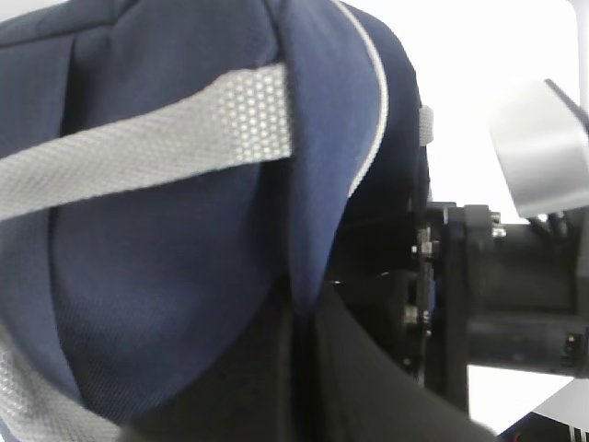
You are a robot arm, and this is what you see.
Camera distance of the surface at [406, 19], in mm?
Around 507 mm

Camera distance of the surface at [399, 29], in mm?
Around 499 mm

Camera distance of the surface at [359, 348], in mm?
Around 83 mm

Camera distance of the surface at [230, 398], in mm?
Around 65 mm

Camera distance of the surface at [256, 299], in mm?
Around 125 mm

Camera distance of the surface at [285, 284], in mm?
Around 112 mm

